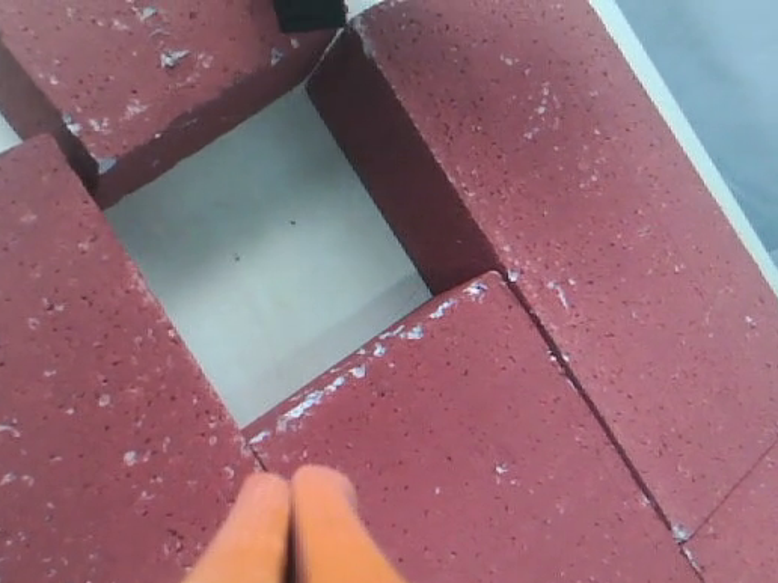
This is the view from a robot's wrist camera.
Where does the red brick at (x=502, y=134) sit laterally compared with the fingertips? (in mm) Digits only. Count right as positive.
83
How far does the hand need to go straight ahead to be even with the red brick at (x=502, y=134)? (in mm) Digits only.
200
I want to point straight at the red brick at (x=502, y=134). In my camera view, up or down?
up
